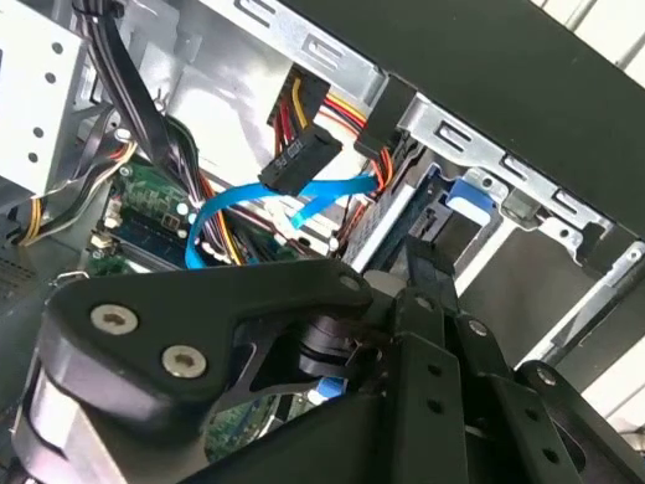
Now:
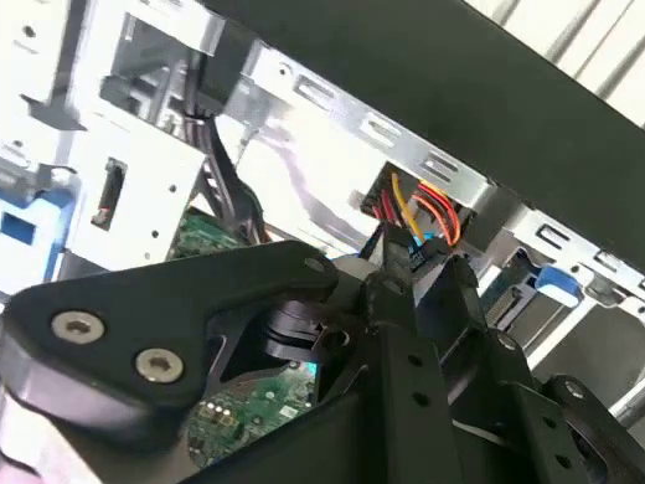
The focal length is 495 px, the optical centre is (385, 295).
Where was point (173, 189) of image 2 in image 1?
[51, 79]
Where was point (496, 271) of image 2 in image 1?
[410, 191]
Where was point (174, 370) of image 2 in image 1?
on the gripper
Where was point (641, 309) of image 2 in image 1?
[564, 233]
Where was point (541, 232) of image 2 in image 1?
[440, 131]
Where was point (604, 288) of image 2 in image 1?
[527, 213]
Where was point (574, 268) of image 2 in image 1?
[487, 182]
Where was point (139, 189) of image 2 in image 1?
[17, 80]
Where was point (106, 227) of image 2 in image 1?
out of view
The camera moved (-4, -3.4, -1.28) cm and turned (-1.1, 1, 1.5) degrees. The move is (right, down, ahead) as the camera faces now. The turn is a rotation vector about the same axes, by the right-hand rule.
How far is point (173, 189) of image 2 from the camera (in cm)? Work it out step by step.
In image 1: (51, 79)
Lens distortion: small
Without the rotation = (51, 79) rotated by (1.1, -1, -1.5) degrees = (30, 74)
Disparity in x = 30 - 173 = -143 px
Pixels from centre = 30 - 385 = -355 px
Depth = (focal length · move right - pixels from centre · move ahead) / disparity = (495 · (-4) - (-355) · (-1.28)) / (-143) = (-1980 - 454.4) / (-143) = -2434.4 / (-143) = 17.0 cm
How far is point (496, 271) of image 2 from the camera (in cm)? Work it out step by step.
In image 1: (410, 191)
Lens distortion: small
Without the rotation = (410, 191) rotated by (1.1, -1, -1.5) degrees = (399, 181)
Disparity in x = 399 - 496 = -97 px
Pixels from centre = 399 - 385 = 14 px
Depth = (focal length · move right - pixels from centre · move ahead) / disparity = (495 · (-4) - 14 · (-1.28)) / (-97) = (-1980 - (-17.92)) / (-97) = -1962.08 / (-97) = 20.2 cm
